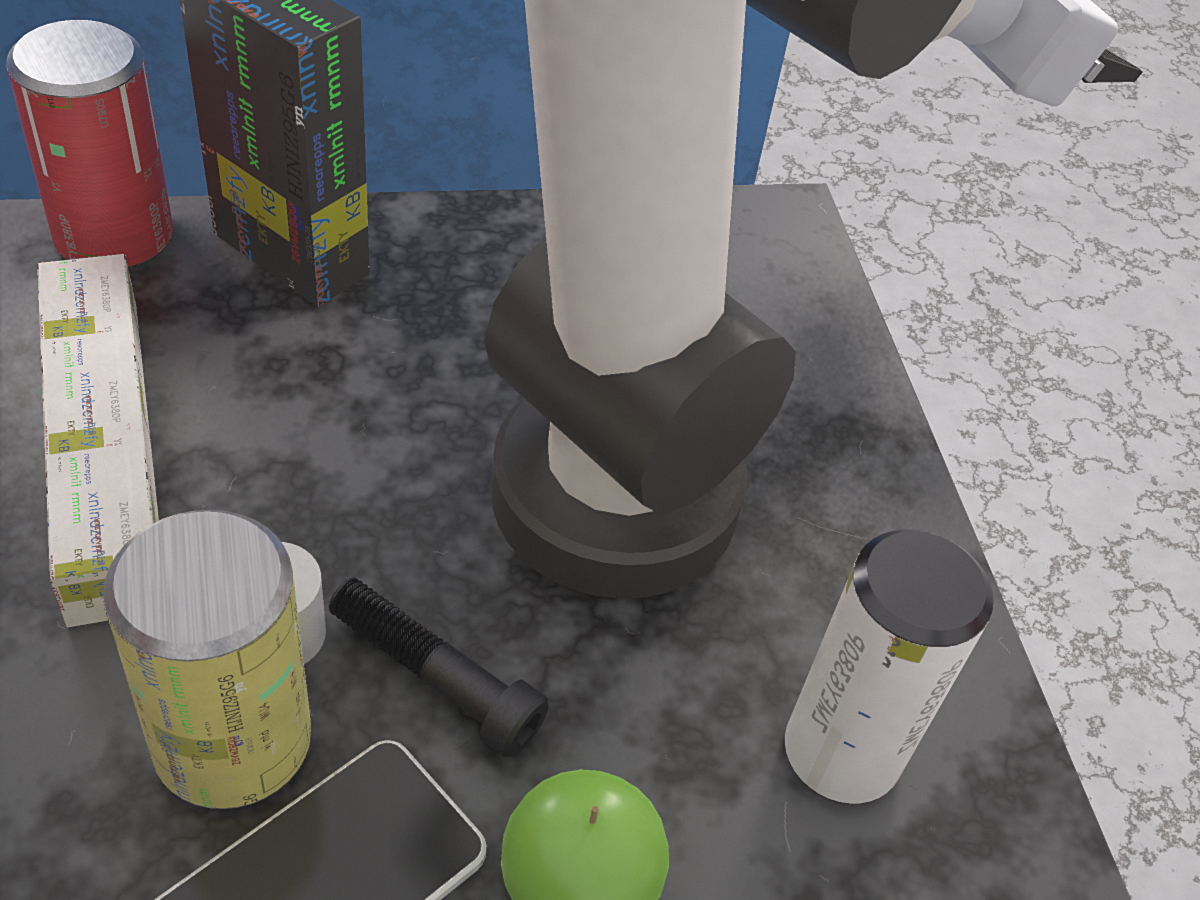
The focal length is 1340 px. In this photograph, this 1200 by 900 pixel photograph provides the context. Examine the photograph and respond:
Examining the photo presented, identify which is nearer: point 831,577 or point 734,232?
point 831,577

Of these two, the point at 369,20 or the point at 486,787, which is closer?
the point at 486,787

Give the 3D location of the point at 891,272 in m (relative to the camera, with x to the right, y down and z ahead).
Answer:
(0.480, -0.292, 2.212)

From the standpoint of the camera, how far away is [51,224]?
737 millimetres

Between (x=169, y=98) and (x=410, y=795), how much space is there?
57.2cm

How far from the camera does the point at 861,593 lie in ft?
1.63

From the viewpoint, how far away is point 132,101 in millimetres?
686

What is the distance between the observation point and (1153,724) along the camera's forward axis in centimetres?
168.7

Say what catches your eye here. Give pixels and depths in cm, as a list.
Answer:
- can (92, 140): 68.4 cm
- bolt (444, 668): 58.0 cm

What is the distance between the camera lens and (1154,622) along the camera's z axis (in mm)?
1792

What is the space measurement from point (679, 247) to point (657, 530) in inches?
6.84

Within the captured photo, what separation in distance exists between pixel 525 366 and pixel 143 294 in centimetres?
27.4

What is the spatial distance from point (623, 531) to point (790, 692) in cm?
10.7

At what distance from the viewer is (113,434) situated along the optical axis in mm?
628

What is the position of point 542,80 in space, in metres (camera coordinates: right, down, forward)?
(-0.019, -0.124, 0.452)

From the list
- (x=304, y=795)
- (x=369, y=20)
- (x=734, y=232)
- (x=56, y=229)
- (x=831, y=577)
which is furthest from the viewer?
(x=369, y=20)

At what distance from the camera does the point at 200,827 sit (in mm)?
548

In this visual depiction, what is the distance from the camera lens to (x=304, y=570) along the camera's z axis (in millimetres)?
586
